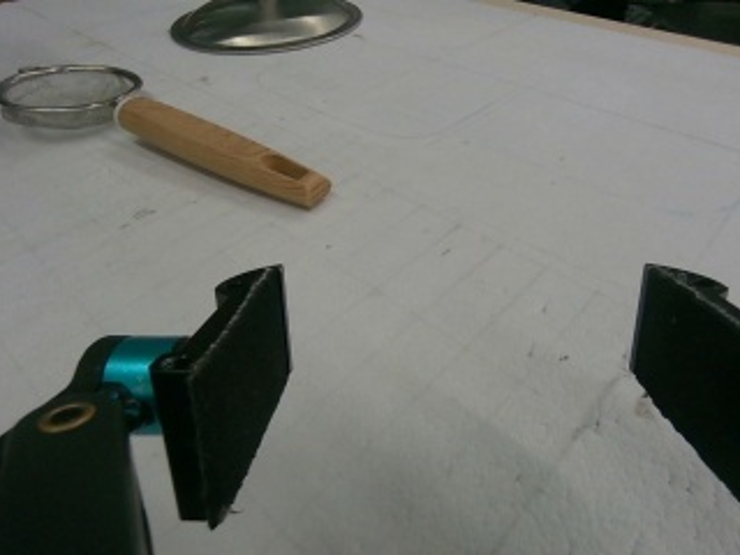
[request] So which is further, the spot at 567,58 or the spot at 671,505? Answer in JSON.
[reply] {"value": "spot at 567,58"}
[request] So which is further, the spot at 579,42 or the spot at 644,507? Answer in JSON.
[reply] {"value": "spot at 579,42"}
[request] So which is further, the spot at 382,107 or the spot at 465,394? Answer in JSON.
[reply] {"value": "spot at 382,107"}
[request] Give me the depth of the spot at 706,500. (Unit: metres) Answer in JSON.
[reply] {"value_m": 0.110}
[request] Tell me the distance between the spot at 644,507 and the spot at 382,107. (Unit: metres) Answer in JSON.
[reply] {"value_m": 0.230}
